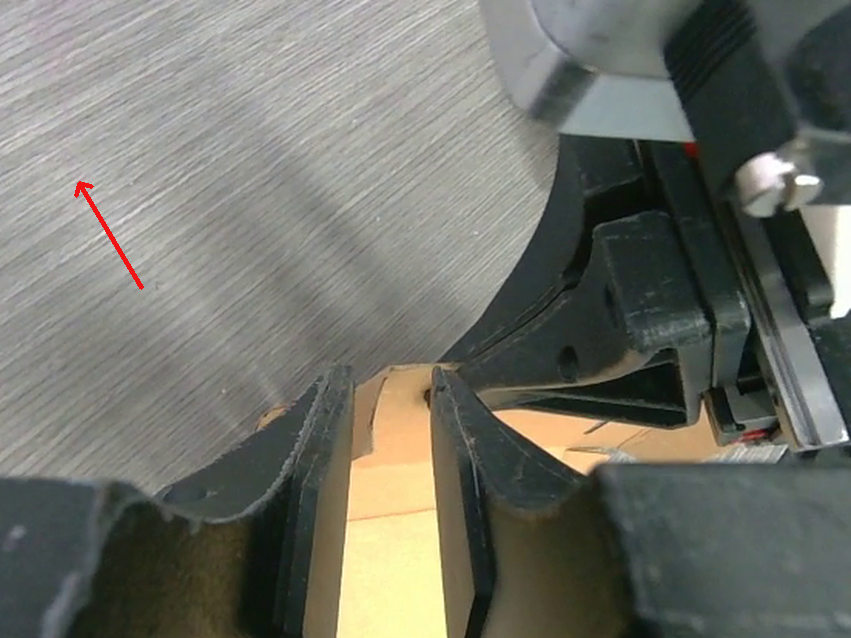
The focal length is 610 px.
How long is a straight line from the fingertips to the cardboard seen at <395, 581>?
15.8 centimeters
